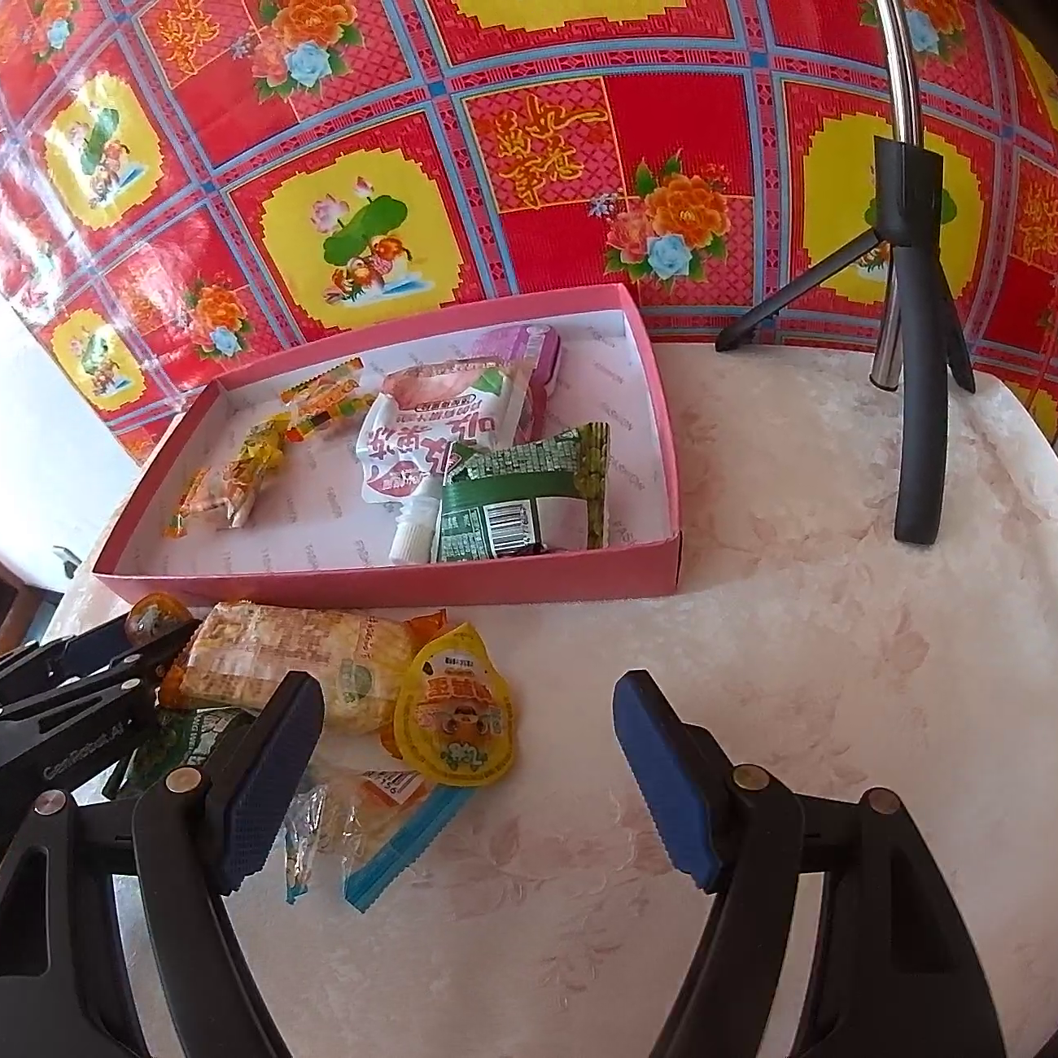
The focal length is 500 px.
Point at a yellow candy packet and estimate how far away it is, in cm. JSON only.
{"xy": [453, 718], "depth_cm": 13.6}
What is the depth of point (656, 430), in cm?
19.4
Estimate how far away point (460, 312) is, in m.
0.257
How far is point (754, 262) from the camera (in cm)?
19.2
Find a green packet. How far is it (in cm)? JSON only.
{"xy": [535, 497], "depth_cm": 15.2}
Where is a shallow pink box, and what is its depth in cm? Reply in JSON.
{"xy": [313, 545], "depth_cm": 21.5}
